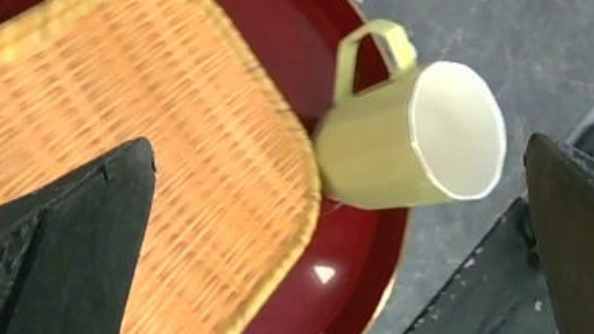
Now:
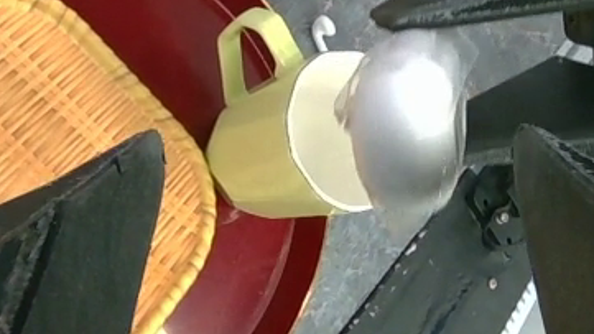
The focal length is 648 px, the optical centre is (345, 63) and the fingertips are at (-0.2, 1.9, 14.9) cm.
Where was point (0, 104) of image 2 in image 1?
[156, 79]
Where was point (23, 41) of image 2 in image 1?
[179, 28]
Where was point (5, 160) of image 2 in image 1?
[155, 128]
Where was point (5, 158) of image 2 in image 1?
[156, 127]
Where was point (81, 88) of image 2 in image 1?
[219, 74]
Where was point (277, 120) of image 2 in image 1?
[396, 114]
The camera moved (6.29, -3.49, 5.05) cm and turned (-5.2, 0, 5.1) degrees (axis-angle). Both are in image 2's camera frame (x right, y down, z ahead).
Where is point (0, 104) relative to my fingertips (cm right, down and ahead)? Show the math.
Match in image 1: (156, 79)
Lens distortion: small
Without the rotation = (156, 79) rotated by (5.2, 0, -5.1) degrees = (155, 37)
Disparity in x = 155 - 0 = 155 px
Pixels from centre = 155 - 345 = -190 px
Depth = (focal length * move right - pixels from centre * move ahead) / disparity = (648 * 6.29 - (-190) * 5.05) / 155 = (4075.92 - (-959.5)) / 155 = 5035.42 / 155 = 32.5 cm
Right of the camera ≈ -17.5 cm
Down from the camera ≈ 2.1 cm
Offset = (right, down, depth) - fingertips = (-17.5, 2.1, 32.5) - (-0.2, 1.9, 14.9) = (-17.3, 0.2, 17.6) cm
Is that point where the fingertips would close? no
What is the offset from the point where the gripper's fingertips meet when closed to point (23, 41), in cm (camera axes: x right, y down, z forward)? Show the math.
Match in image 1: (179, 28)
Lens distortion: small
Without the rotation = (179, 28) rotated by (5.2, 0, -5.1) degrees = (173, -16)
Disparity in x = 173 - 23 = 150 px
Pixels from centre = 173 - 345 = -172 px
Depth = (focal length * move right - pixels from centre * move ahead) / disparity = (648 * 6.29 - (-172) * 5.05) / 150 = (4075.92 - (-868.6)) / 150 = 4944.52 / 150 = 33.0 cm
Right of the camera = (x - centre x) * depth / focal length = (23 - 345) * 33.0 / 648 = -16.4 cm
Down from the camera = (y - centre y) * depth / focal length = (41 - 63) * 33.0 / 648 = -1.1 cm
Offset = (right, down, depth) - fingertips = (-16.4, -1.1, 33.0) - (-0.2, 1.9, 14.9) = (-16.2, -3.0, 18.1) cm
Is that point where the fingertips would close? no
